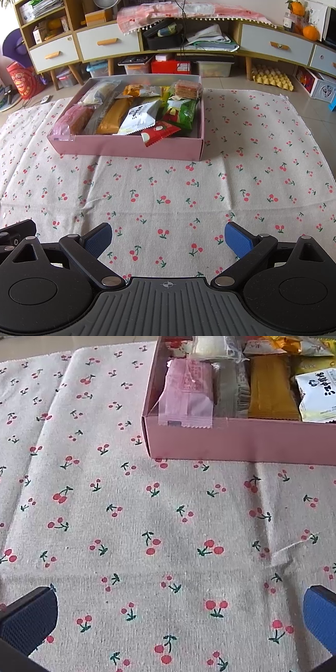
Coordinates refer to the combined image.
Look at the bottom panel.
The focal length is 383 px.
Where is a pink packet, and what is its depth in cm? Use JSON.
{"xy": [187, 393], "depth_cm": 27.3}
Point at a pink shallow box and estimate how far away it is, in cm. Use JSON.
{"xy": [290, 447], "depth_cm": 29.0}
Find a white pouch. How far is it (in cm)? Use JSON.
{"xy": [333, 393], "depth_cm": 28.5}
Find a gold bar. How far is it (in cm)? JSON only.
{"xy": [270, 387], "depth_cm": 31.2}
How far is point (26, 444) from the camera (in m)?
0.339
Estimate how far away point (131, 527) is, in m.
0.275
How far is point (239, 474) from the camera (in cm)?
29.8
